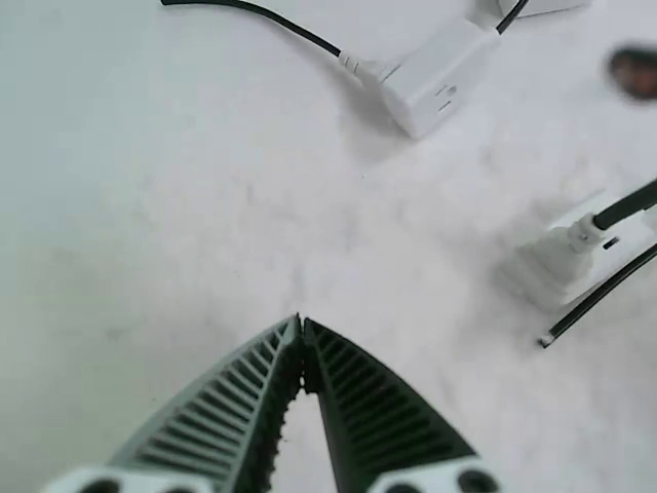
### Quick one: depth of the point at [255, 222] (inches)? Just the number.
7.5

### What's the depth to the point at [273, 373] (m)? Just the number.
0.102

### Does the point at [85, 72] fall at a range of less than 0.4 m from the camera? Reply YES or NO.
YES

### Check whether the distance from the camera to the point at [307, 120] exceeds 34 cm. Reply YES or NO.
NO

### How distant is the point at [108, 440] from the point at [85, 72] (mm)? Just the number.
161

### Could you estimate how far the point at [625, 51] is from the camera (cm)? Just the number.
19.6

